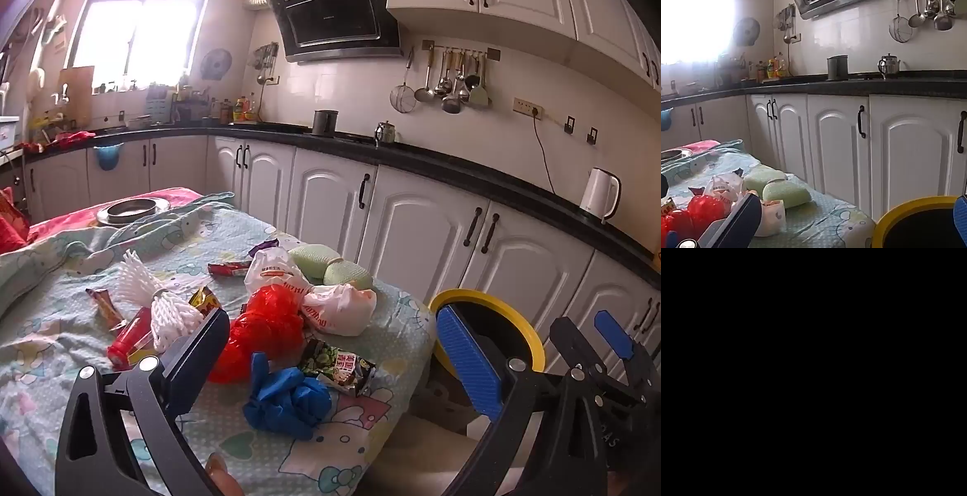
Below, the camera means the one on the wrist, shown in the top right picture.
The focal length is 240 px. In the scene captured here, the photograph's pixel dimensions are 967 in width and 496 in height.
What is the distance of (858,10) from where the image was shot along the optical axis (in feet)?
4.957

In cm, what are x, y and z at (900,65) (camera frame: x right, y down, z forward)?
(51.3, -36.1, 134.0)

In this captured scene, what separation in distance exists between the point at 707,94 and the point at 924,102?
151.8cm

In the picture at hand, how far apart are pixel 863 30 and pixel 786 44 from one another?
1.003 meters

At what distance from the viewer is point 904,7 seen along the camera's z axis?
1225 mm

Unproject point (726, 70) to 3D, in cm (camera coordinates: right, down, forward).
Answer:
(-86.9, -52.0, 217.3)

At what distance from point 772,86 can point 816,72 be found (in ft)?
2.150

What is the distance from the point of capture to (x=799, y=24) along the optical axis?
2.099 meters

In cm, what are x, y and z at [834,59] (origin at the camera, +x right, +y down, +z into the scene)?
(11.9, -39.7, 141.7)

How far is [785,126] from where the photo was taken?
1.420 meters

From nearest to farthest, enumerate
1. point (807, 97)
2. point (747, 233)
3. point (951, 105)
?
point (747, 233), point (951, 105), point (807, 97)

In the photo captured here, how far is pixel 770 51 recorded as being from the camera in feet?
8.003

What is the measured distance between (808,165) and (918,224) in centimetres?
92.4

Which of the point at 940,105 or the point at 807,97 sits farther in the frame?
the point at 807,97

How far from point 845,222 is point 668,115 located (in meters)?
1.539

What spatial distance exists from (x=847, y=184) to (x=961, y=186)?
53.8 cm

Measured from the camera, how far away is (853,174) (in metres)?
1.011

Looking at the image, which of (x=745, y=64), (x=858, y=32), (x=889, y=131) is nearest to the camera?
(x=889, y=131)

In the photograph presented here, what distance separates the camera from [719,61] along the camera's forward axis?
214.0 centimetres

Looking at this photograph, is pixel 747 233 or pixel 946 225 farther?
pixel 946 225

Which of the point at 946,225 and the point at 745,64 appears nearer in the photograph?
the point at 946,225

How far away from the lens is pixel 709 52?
210.4cm

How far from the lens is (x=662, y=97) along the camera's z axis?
1857mm
